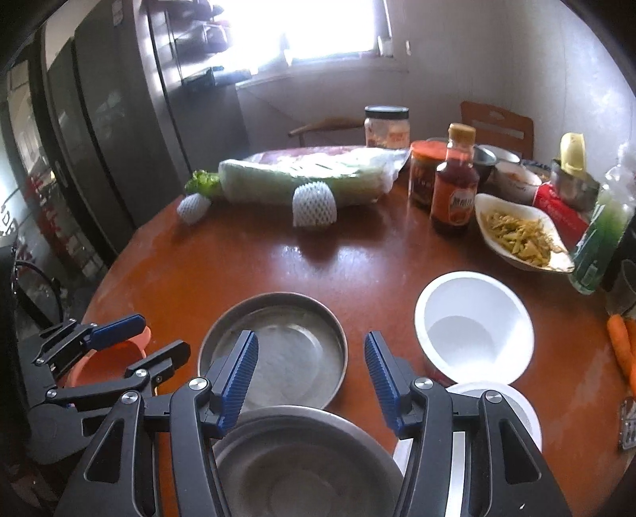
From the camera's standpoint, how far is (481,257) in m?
0.269

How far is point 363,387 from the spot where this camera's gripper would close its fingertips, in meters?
0.094

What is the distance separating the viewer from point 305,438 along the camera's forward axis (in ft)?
0.456

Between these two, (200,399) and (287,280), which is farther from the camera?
(287,280)

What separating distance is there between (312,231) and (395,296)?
0.508 feet

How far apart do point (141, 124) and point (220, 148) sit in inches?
17.22

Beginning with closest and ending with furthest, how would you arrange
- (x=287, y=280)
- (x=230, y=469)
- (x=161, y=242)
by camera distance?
(x=230, y=469)
(x=287, y=280)
(x=161, y=242)

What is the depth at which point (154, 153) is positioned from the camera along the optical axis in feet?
2.342

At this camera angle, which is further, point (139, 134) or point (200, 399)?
point (139, 134)

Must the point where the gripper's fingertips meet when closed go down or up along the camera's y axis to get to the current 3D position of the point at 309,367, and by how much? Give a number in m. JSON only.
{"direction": "down", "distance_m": 0.048}

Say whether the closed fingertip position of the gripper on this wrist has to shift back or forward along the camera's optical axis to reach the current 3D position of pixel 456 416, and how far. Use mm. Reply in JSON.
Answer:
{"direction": "back", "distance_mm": 65}

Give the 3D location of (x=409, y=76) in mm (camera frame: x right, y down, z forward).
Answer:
(478, -970, 865)

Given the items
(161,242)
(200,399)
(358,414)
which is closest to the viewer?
(200,399)

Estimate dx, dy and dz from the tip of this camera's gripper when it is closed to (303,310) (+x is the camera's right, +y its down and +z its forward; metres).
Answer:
(-0.011, 0.001, 0.112)

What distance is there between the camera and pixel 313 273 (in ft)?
0.953

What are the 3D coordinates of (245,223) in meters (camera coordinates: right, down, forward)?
(-0.112, -0.081, 0.393)

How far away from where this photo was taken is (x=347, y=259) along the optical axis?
0.299 m

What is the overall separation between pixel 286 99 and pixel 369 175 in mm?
1113

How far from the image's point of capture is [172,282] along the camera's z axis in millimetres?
315

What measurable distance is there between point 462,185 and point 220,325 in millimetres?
323

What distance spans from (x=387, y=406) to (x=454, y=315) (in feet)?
0.560

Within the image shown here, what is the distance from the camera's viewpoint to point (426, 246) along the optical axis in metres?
0.298

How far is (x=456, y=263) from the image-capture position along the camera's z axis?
269 millimetres

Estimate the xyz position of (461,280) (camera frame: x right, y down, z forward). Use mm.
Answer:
(130, 7, 189)

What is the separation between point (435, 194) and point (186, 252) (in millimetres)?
386

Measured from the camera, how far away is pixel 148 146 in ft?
2.269

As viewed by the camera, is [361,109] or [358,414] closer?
[358,414]
